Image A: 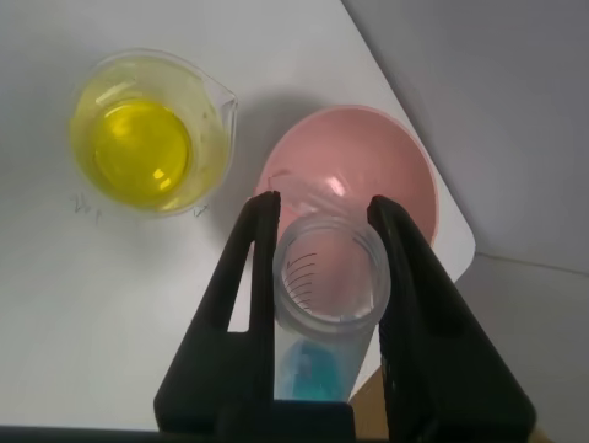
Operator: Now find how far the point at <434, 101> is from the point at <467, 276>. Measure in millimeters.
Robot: Looks like 229 mm.
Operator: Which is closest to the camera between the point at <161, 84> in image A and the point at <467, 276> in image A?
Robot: The nearer one is the point at <161, 84> in image A.
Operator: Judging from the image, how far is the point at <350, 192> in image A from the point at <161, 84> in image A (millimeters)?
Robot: Somewhere around 168 mm.
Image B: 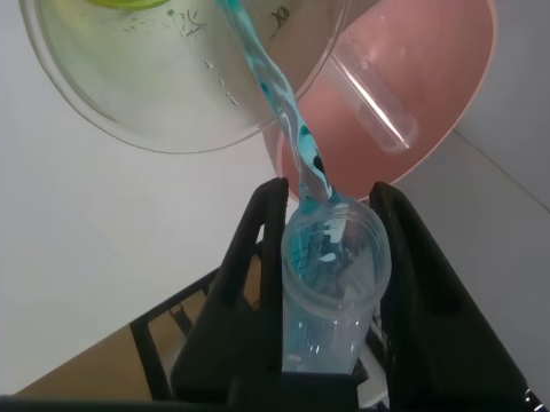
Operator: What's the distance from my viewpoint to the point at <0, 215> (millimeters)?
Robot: Depth: 225 mm.
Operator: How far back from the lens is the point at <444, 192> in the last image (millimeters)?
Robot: Roughly 444 mm from the viewpoint.
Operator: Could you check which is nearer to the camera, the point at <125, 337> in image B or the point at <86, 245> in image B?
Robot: The point at <86, 245> in image B is closest.
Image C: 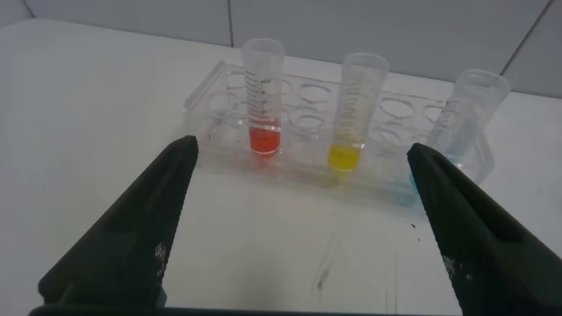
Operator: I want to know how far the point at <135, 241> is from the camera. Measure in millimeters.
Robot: 73 mm or so.
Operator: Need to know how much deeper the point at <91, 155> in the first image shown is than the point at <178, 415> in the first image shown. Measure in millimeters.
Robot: 206 mm behind.
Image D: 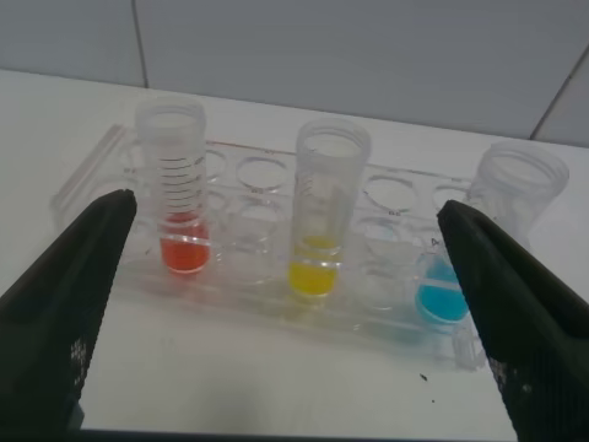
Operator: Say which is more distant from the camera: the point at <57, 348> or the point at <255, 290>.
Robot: The point at <255, 290>, by depth.
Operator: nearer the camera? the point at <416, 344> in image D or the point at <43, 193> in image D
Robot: The point at <416, 344> in image D.
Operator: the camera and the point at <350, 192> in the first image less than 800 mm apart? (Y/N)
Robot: Y
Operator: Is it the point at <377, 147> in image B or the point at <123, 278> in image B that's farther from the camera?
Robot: The point at <123, 278> in image B is further away.
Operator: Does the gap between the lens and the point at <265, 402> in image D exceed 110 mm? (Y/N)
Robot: Y
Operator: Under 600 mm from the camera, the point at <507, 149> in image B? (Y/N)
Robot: Y
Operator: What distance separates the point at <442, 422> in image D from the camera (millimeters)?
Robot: Around 212 mm.
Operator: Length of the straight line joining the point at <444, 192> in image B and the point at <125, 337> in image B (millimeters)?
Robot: Around 1050 mm.
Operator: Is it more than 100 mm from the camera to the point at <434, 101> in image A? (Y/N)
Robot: Y
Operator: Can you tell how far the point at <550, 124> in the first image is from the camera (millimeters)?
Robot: About 279 mm from the camera.
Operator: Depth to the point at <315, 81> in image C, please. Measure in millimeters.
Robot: I'd say 399 mm.
